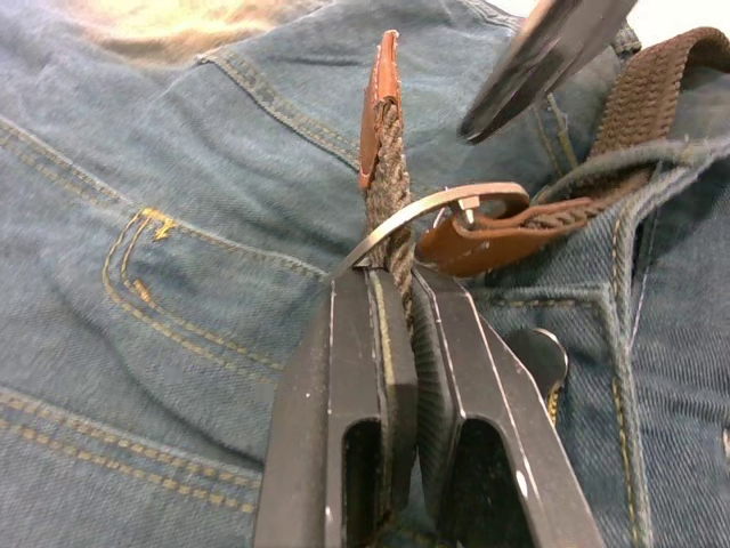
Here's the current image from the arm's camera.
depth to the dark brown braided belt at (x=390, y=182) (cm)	9.2
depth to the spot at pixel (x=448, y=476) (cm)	6.3
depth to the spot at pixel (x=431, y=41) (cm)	21.6
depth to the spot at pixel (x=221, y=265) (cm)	14.7
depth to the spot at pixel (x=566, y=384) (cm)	9.2
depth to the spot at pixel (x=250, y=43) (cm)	19.3
